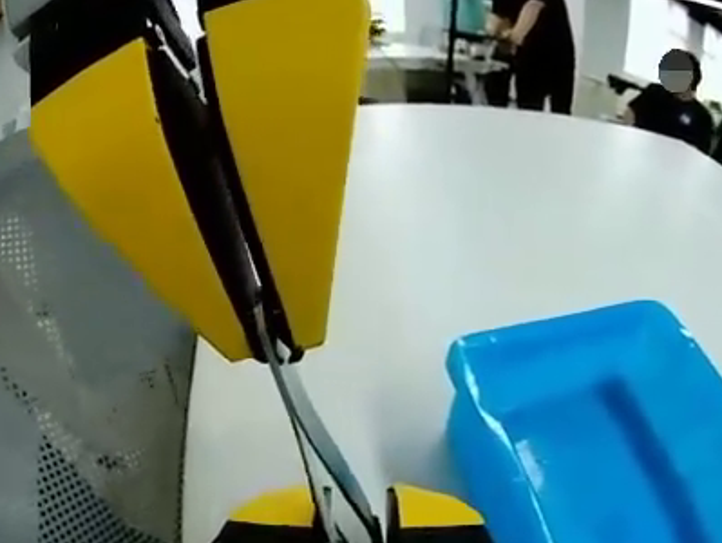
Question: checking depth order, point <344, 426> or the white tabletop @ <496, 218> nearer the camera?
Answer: point <344, 426>

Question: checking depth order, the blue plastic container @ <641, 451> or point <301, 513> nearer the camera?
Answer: point <301, 513>

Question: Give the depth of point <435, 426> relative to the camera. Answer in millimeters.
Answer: about 164mm

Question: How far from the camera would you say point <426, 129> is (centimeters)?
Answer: about 54.6cm

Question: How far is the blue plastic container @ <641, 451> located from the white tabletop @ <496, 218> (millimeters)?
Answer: about 231mm

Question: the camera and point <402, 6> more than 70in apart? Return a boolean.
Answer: true

